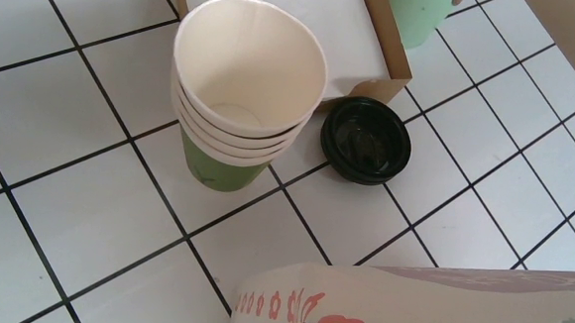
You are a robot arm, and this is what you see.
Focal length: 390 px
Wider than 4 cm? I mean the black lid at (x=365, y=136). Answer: Yes
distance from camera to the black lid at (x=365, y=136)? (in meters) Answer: Depth: 0.398 m.
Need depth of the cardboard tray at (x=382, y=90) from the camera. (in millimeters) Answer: 396 mm.
